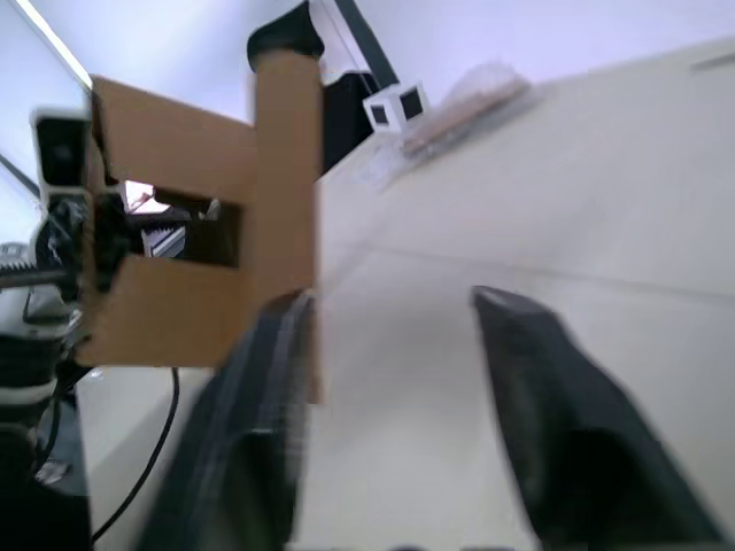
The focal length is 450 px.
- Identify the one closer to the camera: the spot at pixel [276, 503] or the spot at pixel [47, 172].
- The spot at pixel [276, 503]
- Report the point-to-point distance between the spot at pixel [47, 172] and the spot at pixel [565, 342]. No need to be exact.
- Roughly 282 mm
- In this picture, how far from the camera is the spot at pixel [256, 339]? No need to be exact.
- Roughly 72 mm
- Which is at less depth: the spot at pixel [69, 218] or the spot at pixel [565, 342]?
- The spot at pixel [565, 342]
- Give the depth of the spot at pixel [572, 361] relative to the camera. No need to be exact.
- Roughly 68 mm
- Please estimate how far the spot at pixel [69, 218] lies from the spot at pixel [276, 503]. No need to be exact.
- Roughly 192 mm
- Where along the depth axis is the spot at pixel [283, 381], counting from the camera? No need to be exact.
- Roughly 65 mm
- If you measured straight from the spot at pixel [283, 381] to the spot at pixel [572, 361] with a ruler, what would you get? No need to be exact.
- Roughly 44 mm
